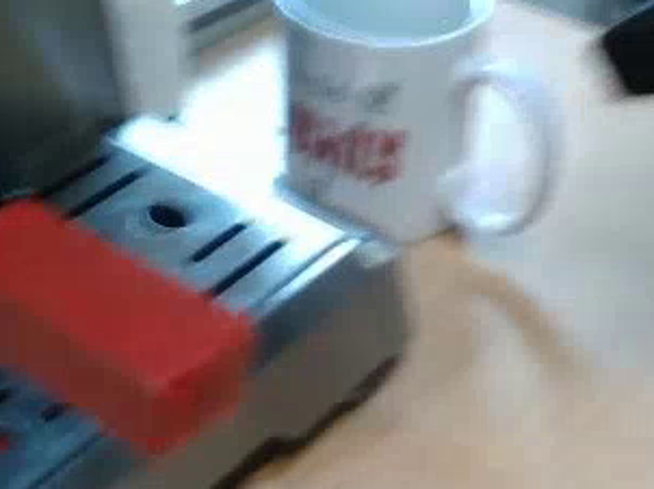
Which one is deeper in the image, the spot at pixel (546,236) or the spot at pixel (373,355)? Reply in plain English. My answer is the spot at pixel (546,236).
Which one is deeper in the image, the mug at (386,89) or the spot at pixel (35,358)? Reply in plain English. My answer is the mug at (386,89).
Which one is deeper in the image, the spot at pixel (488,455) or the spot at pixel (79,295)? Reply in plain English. My answer is the spot at pixel (488,455).
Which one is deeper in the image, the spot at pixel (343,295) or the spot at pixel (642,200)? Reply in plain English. My answer is the spot at pixel (642,200).
